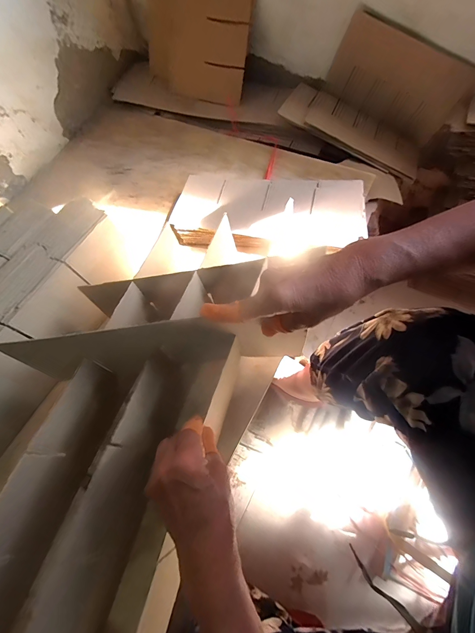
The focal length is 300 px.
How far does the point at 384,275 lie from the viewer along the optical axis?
25.0 cm

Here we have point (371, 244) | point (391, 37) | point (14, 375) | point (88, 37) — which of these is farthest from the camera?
point (88, 37)

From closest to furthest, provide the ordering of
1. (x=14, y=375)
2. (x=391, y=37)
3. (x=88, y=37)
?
(x=14, y=375)
(x=391, y=37)
(x=88, y=37)

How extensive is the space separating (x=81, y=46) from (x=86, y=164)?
26.6cm

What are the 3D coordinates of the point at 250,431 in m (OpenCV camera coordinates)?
(0.032, 0.288, 0.740)

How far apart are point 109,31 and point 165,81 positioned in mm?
168

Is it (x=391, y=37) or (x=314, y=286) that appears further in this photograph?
(x=391, y=37)

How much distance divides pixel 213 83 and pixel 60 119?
0.39 meters

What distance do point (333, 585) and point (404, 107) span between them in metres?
1.10

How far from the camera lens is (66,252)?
17.56 inches

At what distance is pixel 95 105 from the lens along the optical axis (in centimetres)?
78.2

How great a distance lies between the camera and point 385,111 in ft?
2.49

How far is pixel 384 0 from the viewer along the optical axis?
69.8cm

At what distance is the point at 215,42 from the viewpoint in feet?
2.21

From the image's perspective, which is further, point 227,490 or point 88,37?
point 88,37

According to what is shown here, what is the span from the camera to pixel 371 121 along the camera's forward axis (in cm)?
74.3

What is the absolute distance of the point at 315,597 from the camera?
1.965 feet

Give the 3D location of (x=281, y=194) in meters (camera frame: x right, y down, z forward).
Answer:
(0.086, -0.241, 0.581)

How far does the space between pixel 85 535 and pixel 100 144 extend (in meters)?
0.82

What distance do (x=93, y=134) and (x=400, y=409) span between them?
35.95 inches

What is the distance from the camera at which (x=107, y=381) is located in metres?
0.42

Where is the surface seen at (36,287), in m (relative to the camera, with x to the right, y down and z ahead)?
(-0.288, -0.041, 0.423)

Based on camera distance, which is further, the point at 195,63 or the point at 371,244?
the point at 195,63
